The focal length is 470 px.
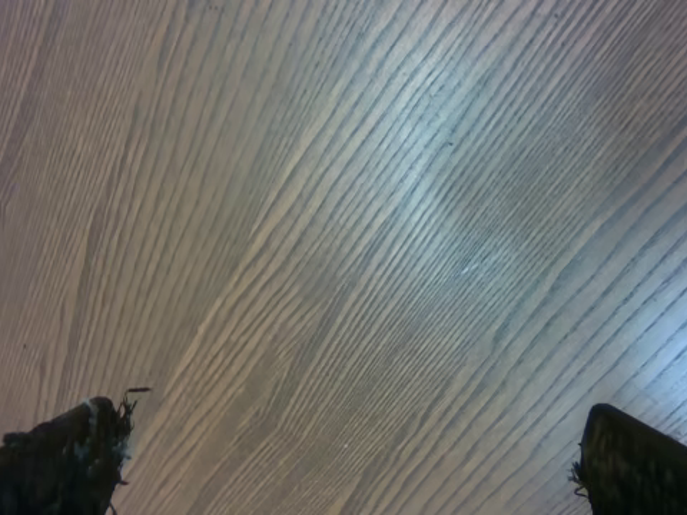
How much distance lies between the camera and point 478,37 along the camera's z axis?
0.789ft

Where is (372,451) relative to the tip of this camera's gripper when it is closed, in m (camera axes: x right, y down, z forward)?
(0.018, 0.106, 0.240)

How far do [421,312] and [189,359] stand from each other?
0.20 metres

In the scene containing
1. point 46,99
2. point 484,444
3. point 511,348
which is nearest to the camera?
point 511,348

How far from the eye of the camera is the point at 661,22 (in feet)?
0.69

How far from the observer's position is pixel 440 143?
0.26 metres

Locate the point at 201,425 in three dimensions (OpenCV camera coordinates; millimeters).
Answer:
(-118, 139, 388)

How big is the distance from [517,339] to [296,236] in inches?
6.03

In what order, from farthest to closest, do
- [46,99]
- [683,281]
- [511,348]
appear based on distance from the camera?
[46,99]
[511,348]
[683,281]

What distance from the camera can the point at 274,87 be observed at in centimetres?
28.8

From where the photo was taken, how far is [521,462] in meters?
0.30

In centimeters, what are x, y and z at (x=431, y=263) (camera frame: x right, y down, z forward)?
(5.4, 0.4, 28.3)

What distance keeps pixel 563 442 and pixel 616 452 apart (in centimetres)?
23.1

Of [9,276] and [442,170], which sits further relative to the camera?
[9,276]

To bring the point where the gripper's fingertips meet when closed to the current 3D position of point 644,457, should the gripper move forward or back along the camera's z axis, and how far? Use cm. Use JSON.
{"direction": "back", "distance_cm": 2.0}

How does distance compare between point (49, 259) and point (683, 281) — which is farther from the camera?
point (49, 259)

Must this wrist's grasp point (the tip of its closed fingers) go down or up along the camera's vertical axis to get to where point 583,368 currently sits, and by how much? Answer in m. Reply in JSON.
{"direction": "down", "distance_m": 0.031}

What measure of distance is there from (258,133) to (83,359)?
27.1 centimetres

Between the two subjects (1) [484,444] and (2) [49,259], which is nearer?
(1) [484,444]

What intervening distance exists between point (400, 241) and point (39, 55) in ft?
0.98

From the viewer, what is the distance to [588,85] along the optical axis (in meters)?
0.23

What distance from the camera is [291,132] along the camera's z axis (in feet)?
0.96

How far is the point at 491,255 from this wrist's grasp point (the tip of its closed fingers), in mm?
196

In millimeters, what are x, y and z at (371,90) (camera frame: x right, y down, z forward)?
(16, -96, 267)

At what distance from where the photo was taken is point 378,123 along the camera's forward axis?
271mm

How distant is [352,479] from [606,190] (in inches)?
10.43

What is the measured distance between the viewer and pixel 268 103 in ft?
0.96
